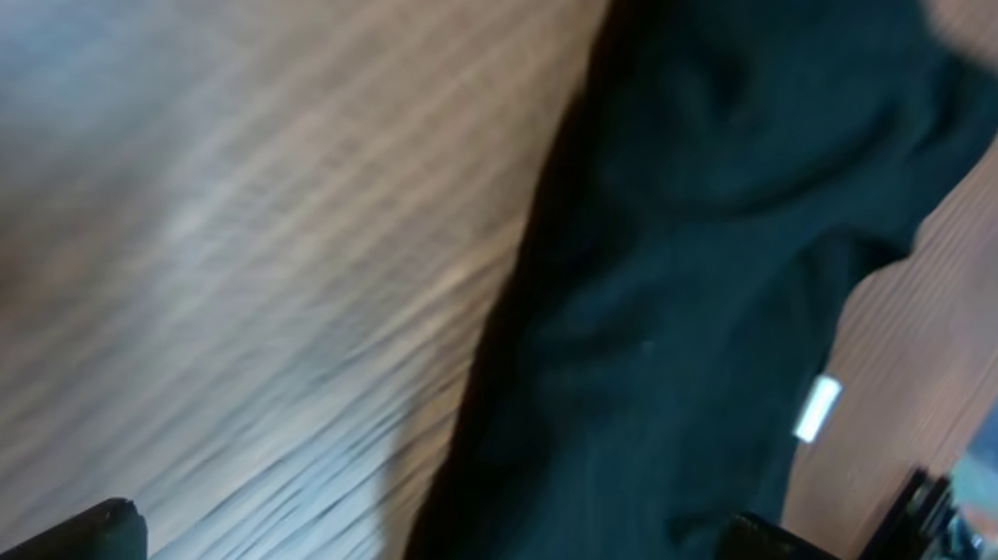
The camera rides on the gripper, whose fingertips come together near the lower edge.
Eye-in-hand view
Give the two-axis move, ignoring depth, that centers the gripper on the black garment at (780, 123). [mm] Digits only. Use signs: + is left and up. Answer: [-105, 46]
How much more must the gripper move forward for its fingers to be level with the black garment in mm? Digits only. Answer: 118
